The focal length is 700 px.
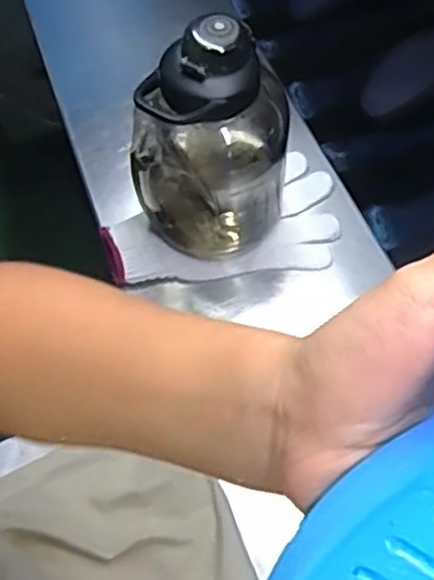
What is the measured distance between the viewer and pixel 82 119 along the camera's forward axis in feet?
2.363

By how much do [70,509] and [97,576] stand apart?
4.9 cm

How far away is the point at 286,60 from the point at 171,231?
317 mm

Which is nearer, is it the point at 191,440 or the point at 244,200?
the point at 191,440

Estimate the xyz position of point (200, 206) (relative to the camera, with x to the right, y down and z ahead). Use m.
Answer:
(-0.016, -0.078, 0.640)

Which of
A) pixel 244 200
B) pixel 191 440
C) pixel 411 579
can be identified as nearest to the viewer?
pixel 411 579

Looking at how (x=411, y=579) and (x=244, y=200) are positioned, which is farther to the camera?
(x=244, y=200)

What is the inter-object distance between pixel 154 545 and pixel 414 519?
1.133 ft

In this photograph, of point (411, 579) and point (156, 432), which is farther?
point (156, 432)

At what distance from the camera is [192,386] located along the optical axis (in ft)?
0.880

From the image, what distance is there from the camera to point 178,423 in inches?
10.82

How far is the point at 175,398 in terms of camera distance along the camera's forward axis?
0.272 metres

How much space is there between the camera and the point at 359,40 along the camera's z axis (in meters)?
0.794

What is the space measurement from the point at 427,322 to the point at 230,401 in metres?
0.076

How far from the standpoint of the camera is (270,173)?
626mm

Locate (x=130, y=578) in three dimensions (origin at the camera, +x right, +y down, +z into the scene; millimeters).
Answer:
(-59, 189, 530)

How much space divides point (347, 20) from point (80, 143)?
1.196ft

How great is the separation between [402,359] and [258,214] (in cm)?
40.8

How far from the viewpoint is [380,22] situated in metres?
0.787

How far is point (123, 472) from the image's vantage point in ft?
1.884

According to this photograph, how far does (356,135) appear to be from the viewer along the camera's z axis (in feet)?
2.517

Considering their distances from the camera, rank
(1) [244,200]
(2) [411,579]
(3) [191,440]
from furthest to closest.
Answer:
1. (1) [244,200]
2. (3) [191,440]
3. (2) [411,579]

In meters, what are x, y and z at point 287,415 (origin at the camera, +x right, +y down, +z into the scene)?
(0.022, 0.038, 0.238)
